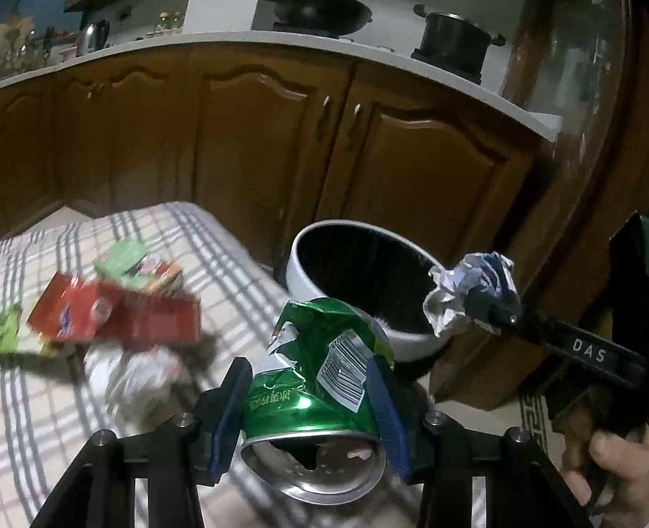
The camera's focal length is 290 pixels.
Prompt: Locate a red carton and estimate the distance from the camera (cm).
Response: (116, 315), 12.8 cm

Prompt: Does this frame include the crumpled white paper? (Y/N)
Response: Y

